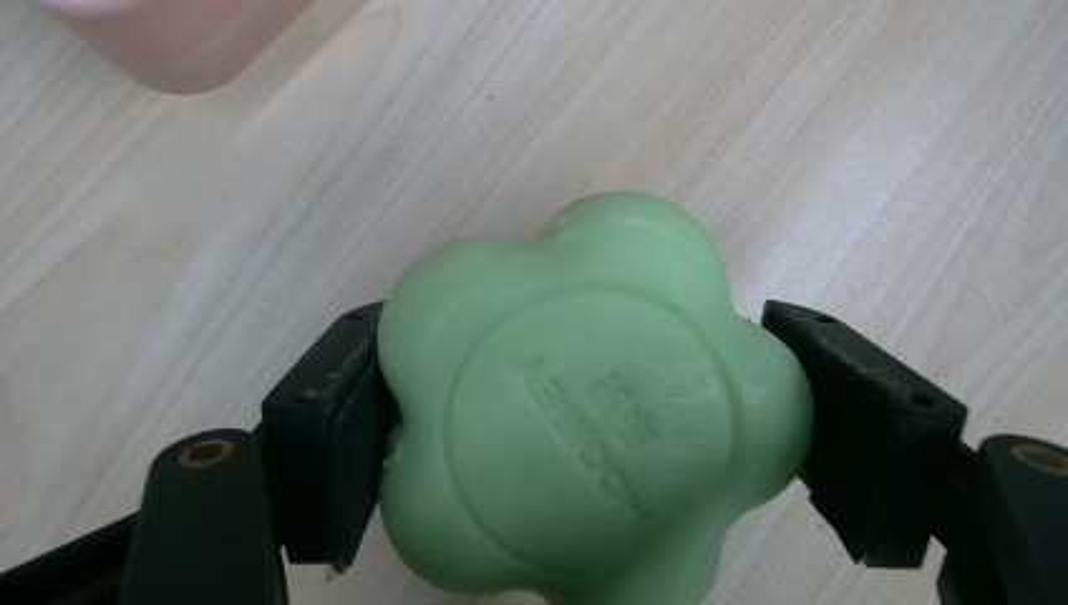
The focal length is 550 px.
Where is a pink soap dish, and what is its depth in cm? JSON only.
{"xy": [182, 44], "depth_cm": 11.9}
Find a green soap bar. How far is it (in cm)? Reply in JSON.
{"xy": [605, 407], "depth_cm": 7.0}
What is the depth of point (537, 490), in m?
0.071
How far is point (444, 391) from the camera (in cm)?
7.2
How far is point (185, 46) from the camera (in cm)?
12.0
